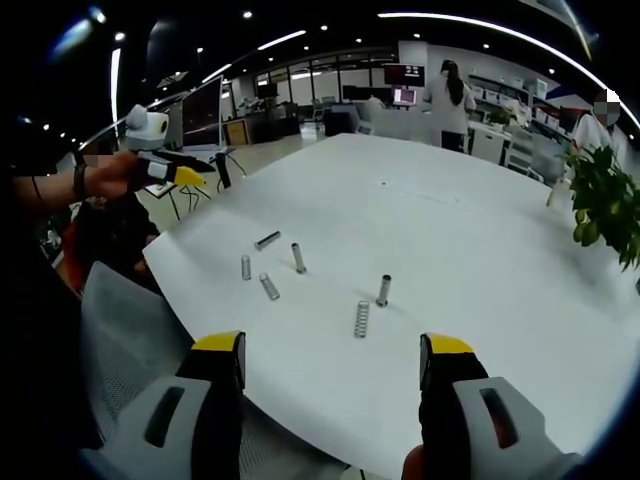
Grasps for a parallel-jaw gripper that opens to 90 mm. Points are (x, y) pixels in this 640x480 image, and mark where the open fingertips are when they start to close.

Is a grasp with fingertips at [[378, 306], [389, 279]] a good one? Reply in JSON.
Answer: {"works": true}

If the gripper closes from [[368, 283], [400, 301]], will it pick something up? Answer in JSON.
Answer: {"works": true}

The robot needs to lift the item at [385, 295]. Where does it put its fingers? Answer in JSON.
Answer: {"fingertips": [[373, 297], [395, 287]]}

